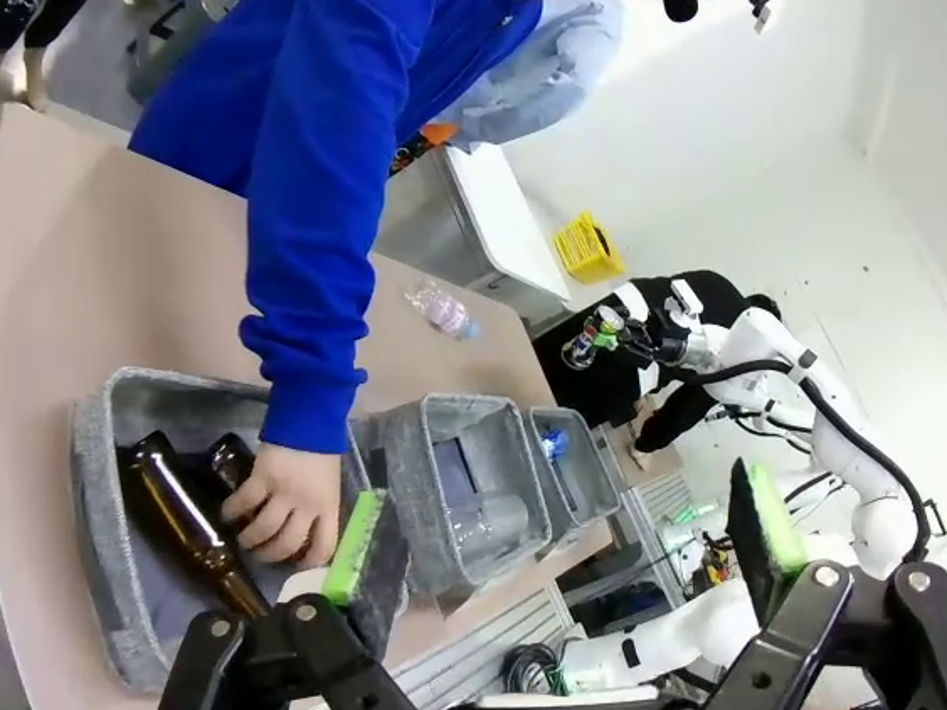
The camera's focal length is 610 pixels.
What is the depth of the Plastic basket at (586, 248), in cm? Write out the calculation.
Physical size ~ 28.0 cm
Edges: (567, 226), (605, 279)
Size in the image = sqrt((605 - 567)**2 + (279 - 226)**2) = 65 px
Distance = focal length * physical size / size in the image = 610 * 28.0 / 65 = 262.8 cm
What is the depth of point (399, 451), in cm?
64.4
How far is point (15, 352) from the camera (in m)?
0.350
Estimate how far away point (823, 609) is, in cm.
8.1
